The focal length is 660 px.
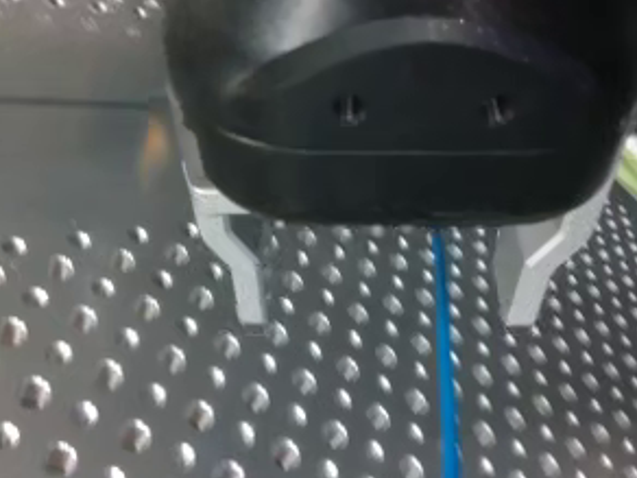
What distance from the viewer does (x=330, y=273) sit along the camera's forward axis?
0.265 meters

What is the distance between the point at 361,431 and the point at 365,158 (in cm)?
14.7

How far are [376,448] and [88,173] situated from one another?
5.49 inches

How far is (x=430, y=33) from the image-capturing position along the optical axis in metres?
0.074

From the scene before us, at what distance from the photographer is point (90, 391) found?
0.602 ft

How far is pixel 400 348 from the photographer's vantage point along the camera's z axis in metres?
0.250

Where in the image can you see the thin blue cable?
(441, 345)

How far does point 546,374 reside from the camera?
28.1cm

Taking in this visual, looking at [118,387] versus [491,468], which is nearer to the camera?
[118,387]

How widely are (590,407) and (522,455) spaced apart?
55mm

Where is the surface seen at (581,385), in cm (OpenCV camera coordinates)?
(11.5, 6.4, 28.6)

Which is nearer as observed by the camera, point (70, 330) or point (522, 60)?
point (522, 60)

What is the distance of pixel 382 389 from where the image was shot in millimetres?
232

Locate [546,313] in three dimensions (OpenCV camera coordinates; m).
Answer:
(0.109, 0.035, 0.313)

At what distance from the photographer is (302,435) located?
0.204 m

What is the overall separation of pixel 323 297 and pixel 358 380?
0.037m

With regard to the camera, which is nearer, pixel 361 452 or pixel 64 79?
pixel 361 452

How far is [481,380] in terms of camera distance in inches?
10.19
